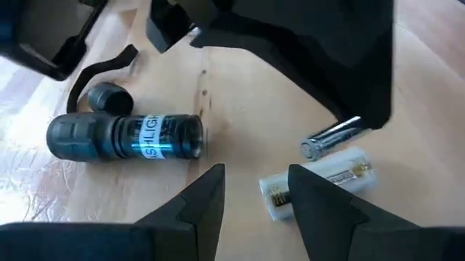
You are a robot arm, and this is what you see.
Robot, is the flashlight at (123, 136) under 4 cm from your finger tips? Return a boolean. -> False
